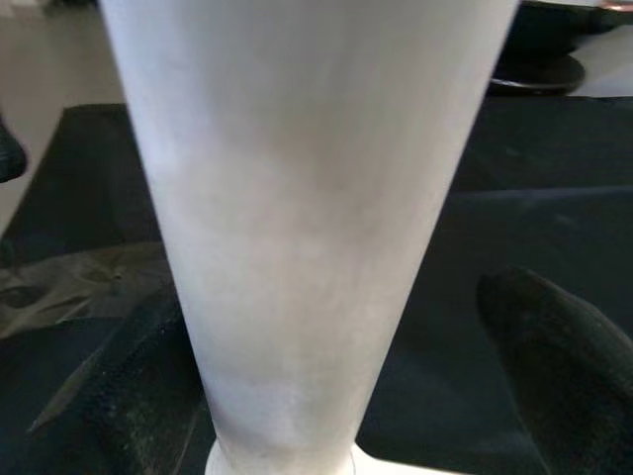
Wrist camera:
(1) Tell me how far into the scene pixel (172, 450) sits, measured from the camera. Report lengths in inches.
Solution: 2.7 in
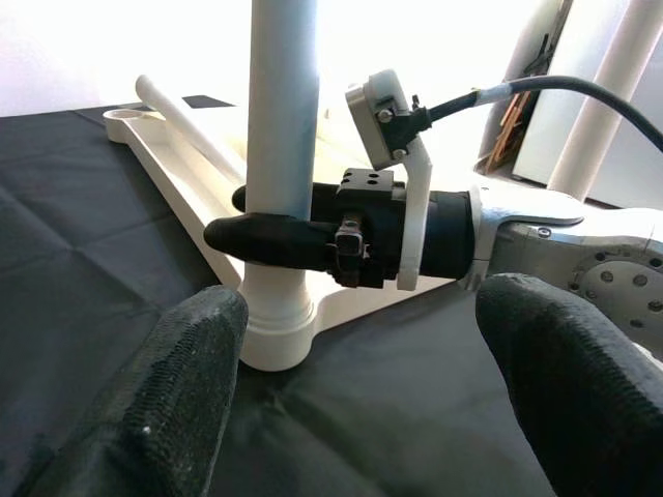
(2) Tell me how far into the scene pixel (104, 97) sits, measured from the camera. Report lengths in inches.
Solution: 28.8 in
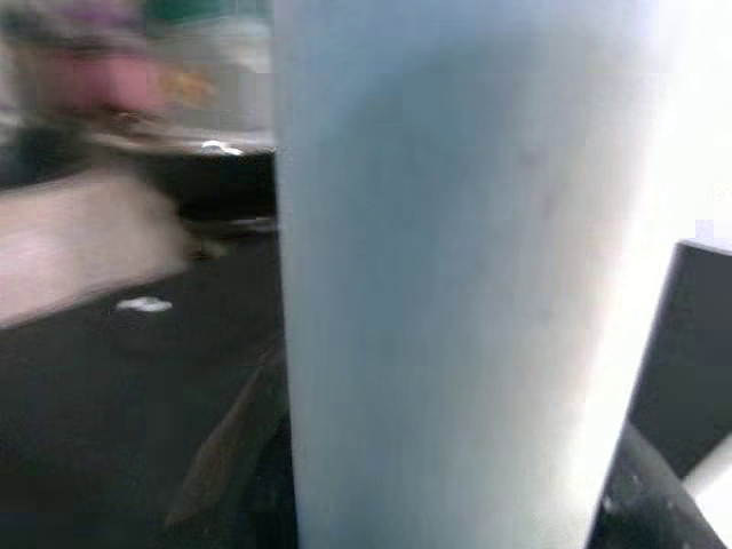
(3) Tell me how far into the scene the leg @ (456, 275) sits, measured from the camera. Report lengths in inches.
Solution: 2.2 in
